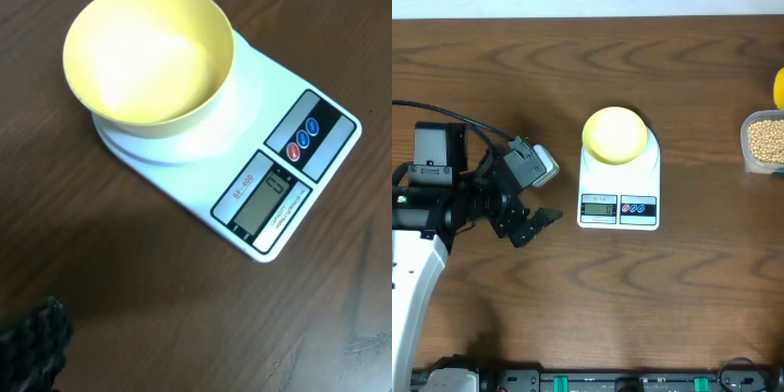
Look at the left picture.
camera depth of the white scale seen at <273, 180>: 28 centimetres.
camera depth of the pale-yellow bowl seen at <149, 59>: 29 centimetres.
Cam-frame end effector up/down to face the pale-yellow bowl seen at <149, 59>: Up.
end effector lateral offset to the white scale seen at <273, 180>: 3 centimetres to the right.
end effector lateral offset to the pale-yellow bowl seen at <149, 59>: 7 centimetres to the left.
